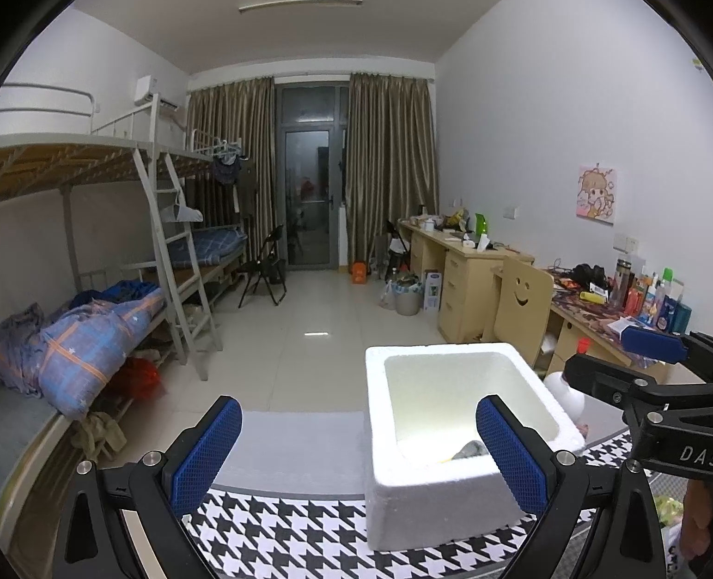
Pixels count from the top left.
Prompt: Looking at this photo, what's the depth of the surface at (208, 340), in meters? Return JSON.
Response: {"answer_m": 2.1}

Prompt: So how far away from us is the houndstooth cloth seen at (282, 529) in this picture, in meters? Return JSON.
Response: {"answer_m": 0.2}

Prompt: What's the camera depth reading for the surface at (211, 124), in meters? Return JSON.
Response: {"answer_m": 3.0}

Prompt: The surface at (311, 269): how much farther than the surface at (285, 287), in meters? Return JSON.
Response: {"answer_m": 0.7}

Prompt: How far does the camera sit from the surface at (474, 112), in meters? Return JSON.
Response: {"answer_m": 2.3}

